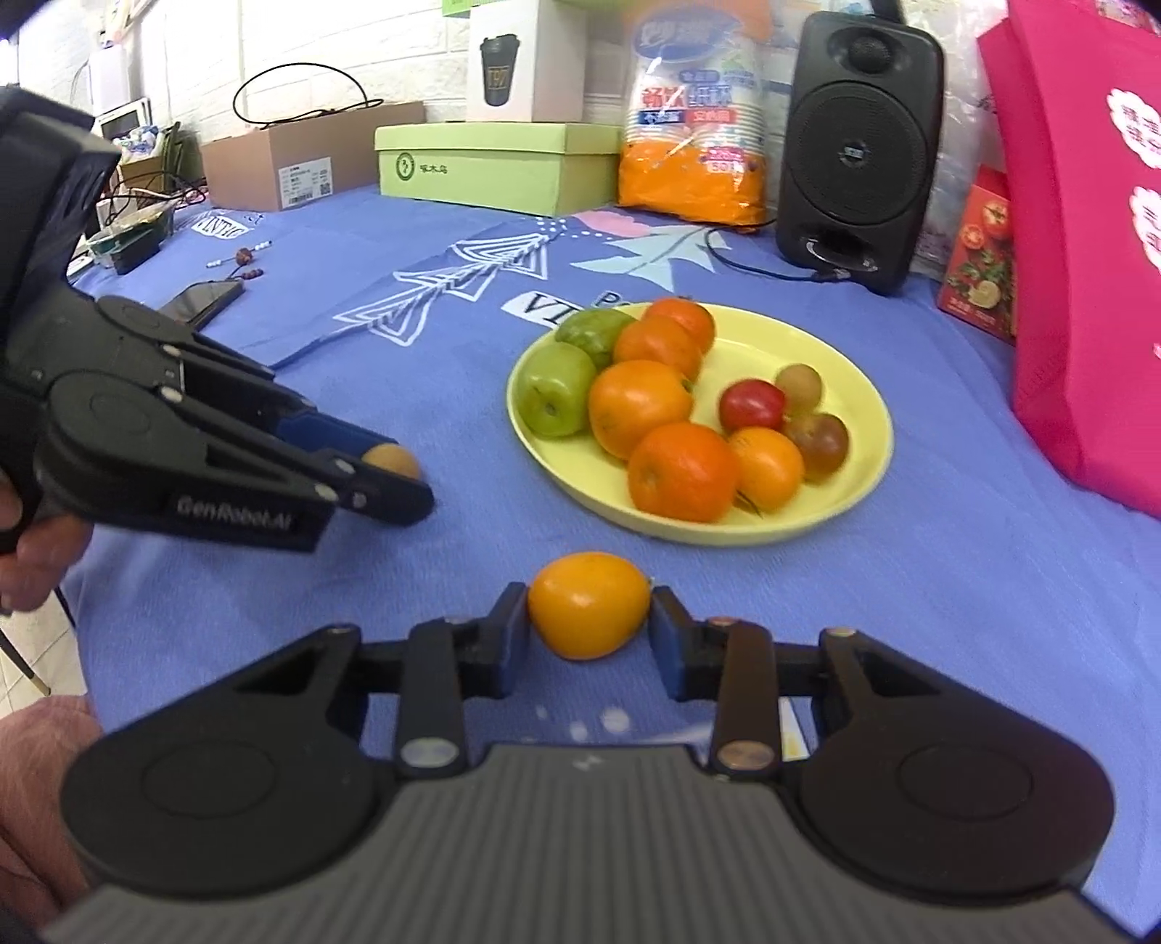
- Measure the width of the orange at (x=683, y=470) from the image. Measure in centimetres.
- About 4.0 centimetres.
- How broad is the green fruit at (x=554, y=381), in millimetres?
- About 32 millimetres.
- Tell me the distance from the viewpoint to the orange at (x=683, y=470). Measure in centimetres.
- About 18.0 centimetres.
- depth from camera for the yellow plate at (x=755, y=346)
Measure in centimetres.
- About 30.1 centimetres.
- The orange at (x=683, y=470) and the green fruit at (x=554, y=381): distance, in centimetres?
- About 7.6 centimetres.
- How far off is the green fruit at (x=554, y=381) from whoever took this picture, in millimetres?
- About 228 millimetres.
